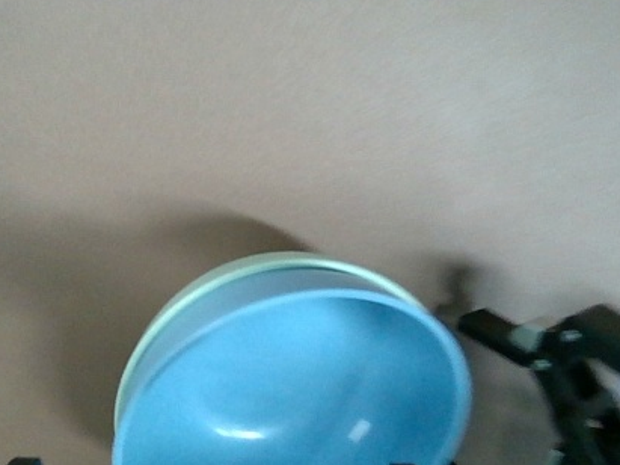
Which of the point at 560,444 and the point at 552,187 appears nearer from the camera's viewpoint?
the point at 560,444

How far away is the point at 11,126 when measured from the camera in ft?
0.719

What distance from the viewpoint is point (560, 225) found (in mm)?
293

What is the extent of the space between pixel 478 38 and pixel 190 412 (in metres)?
0.201

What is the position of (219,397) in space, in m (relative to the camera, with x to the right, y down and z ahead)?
(-0.041, 0.075, 0.258)

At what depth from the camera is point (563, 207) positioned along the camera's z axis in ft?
0.952

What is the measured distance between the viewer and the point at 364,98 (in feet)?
0.824

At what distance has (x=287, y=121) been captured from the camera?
246 millimetres

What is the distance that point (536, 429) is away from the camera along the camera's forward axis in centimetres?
32.8

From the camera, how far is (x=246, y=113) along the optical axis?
24.0 centimetres

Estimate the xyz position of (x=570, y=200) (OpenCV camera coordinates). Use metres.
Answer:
(0.122, -0.015, 0.290)

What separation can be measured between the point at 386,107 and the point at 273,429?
152mm

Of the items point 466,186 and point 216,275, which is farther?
point 466,186

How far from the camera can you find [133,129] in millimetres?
231

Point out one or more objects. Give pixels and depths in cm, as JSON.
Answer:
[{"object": "blue bowl", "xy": [293, 426], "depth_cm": 26.8}]

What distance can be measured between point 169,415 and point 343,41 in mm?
170

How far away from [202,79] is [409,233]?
115 millimetres

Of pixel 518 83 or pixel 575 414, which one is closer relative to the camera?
pixel 575 414
